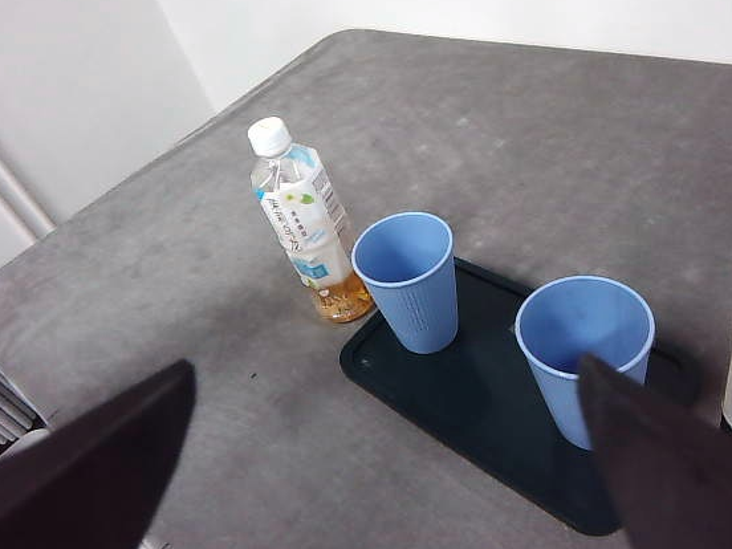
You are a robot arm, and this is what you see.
what sideways move puts the gripper in line with the bottle @ [305, 214] (cm)? Roughly 6.4 cm to the left.
Looking at the image, how far left or right of the fingertips is the blue cup @ [403, 260] (cm)? About 1.6 cm to the right, I think.
Still short of the bottle @ [305, 214] after the jaws advance 60 cm straight ahead? No
Would the gripper still be short of the blue cup @ [403, 260] after advancing 73 cm in the direction it points? No
